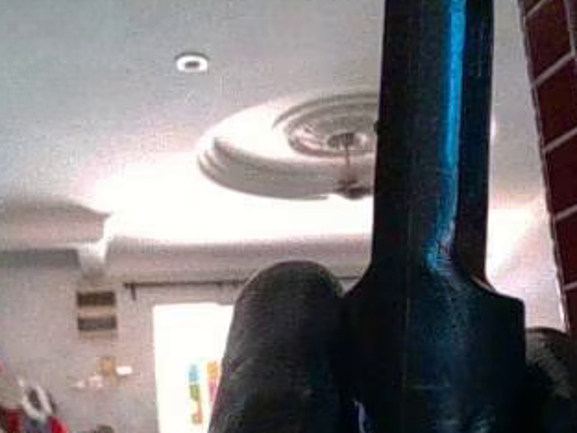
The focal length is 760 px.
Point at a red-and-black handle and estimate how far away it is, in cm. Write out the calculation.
Pixel: (429, 337)
Endpoints: (343, 345), (522, 350)
Apparent span = sqrt((522 - 343)^2 + (350 - 345)^2) = 179 px
Actual span: about 1.9 cm
Distance = focal length * actual span / apparent span = 760 * 1.9 / 179 = 8.1 cm
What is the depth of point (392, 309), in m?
0.077
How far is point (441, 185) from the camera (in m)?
0.079
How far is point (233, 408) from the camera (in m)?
0.068
